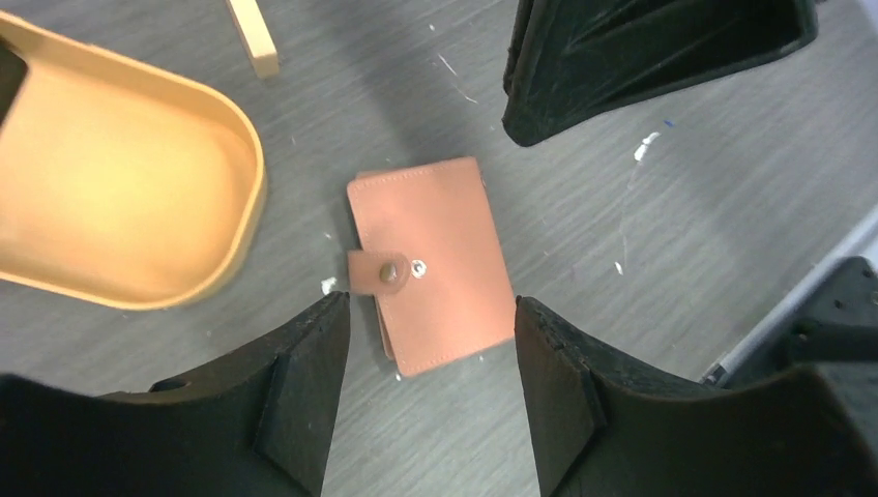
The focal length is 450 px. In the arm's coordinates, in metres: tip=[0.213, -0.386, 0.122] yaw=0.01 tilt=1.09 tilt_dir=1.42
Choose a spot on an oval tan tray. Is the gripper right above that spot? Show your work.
Oval tan tray: at (133, 168)
Going straight down, the gripper lands at: (386, 316)
Gap right in the picture ~ -0.126 m
Gap up in the picture ~ 0.072 m
Picture right, in the arm's axes = (cos(yaw), sin(yaw)) = (cos(0.01), sin(0.01)) = (1.000, 0.010)
Picture up, in the arm's axes = (-sin(yaw), cos(yaw)) = (-0.010, 1.000)
Move = gap right * picture right + gap up * picture up = -0.126 * (1.000, 0.010) + 0.072 * (-0.010, 1.000) = (-0.127, 0.071) m
Goal = tip + move = (0.213, -0.386) + (-0.127, 0.071) = (0.086, -0.315) m
Length of the move = sqrt((-0.127)**2 + 0.071**2) = 0.145 m
Lined up (within 0.02 m)? 0.145 >= 0.02, so no
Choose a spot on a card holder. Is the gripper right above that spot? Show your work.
Card holder: at (428, 264)
Going straight down, the gripper lands at: (386, 316)
Gap right in the picture ~ 0.021 m
Gap up in the picture ~ 0.027 m
Picture right, in the arm's axes = (cos(yaw), sin(yaw)) = (cos(0.01), sin(0.01)) = (1.000, 0.010)
Picture up, in the arm's axes = (-sin(yaw), cos(yaw)) = (-0.010, 1.000)
Move = gap right * picture right + gap up * picture up = 0.021 * (1.000, 0.010) + 0.027 * (-0.010, 1.000) = (0.021, 0.027) m
Goal = tip + move = (0.213, -0.386) + (0.021, 0.027) = (0.234, -0.359) m
Length of the move = sqrt(0.021**2 + 0.027**2) = 0.034 m
Lined up (within 0.02 m)? 0.034 >= 0.02, so no
